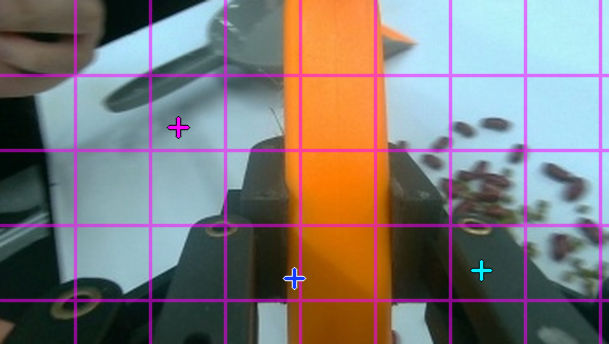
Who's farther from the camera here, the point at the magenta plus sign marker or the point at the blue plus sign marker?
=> The point at the magenta plus sign marker.
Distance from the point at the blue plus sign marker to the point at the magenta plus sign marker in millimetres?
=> ~276 mm.
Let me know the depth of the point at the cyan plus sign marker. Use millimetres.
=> ~62 mm.
